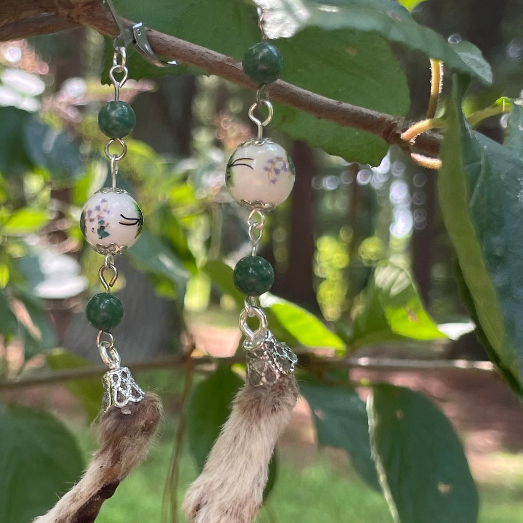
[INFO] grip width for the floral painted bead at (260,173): 1 cm
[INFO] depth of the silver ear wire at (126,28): 18 cm
